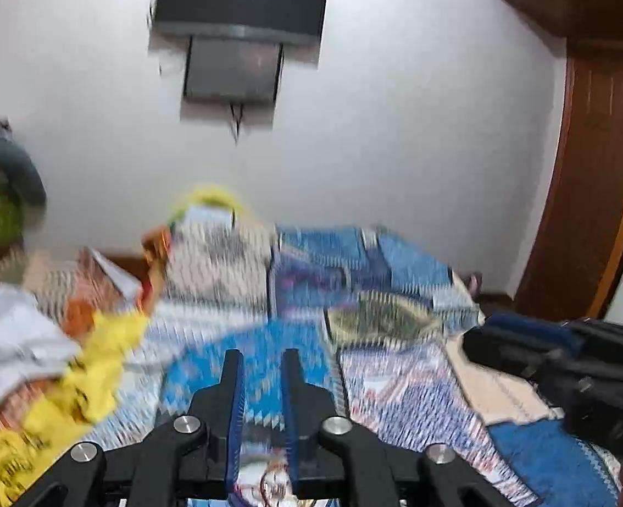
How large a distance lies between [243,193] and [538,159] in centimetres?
194.7

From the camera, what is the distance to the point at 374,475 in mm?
60

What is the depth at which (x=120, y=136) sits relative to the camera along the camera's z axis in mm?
1292

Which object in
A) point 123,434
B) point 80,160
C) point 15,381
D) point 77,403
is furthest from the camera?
point 80,160

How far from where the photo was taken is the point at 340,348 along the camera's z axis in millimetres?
501

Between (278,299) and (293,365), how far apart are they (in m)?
0.611

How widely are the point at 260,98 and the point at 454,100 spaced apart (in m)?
1.052

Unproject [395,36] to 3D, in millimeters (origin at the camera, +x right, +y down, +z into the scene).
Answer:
(456, -1080, 1404)

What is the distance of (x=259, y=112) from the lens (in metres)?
1.419

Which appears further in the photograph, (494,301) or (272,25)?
(494,301)

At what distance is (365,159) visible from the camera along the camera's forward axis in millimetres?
1621

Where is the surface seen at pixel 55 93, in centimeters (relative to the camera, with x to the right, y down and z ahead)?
(-115.0, -78.5, 110.9)

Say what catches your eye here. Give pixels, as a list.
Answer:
- gold bangle (281, 490)
- wooden door (594, 185)

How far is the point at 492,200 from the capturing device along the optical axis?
1.894m

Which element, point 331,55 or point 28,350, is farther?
point 331,55

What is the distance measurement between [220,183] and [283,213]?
33.9 cm

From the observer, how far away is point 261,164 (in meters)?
1.514

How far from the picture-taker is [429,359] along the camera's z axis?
44.4 cm
